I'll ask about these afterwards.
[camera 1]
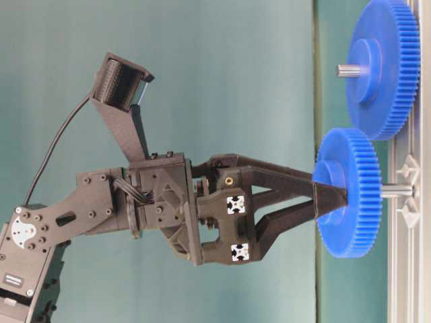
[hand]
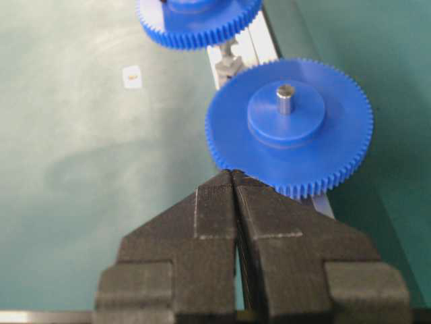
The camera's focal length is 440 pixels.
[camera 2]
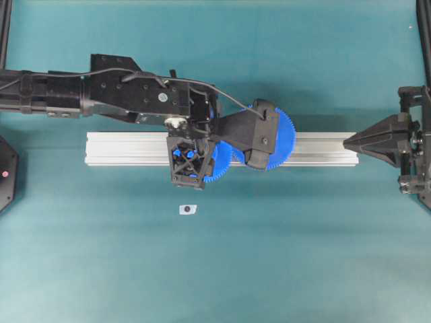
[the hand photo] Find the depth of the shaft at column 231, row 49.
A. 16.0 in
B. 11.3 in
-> A. 16.0 in
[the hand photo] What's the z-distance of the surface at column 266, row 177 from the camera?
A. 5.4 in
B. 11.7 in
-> B. 11.7 in
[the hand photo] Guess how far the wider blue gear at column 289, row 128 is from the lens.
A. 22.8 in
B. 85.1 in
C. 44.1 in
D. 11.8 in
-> D. 11.8 in
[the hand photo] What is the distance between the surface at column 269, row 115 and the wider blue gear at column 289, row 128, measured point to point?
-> 0.7 in.
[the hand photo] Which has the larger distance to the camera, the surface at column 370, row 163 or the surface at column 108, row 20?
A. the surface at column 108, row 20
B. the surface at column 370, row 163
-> A. the surface at column 108, row 20
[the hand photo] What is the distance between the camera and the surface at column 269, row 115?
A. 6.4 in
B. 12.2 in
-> B. 12.2 in
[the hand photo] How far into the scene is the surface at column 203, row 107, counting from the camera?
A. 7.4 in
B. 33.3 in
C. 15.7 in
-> C. 15.7 in
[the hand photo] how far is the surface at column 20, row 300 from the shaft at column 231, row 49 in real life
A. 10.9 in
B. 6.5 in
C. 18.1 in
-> A. 10.9 in
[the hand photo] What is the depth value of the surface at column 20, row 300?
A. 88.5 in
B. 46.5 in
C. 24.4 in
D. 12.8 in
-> D. 12.8 in
